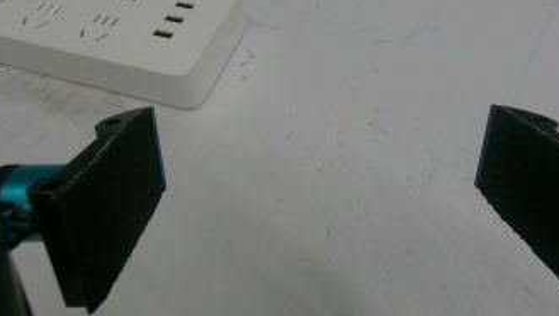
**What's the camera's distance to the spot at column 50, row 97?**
roughly 0.232 meters

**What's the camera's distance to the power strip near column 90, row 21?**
roughly 0.224 meters

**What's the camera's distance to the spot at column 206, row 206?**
roughly 0.189 meters

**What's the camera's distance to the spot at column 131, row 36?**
roughly 0.215 meters

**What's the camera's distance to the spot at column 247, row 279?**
roughly 0.169 meters

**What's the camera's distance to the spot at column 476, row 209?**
roughly 0.181 meters

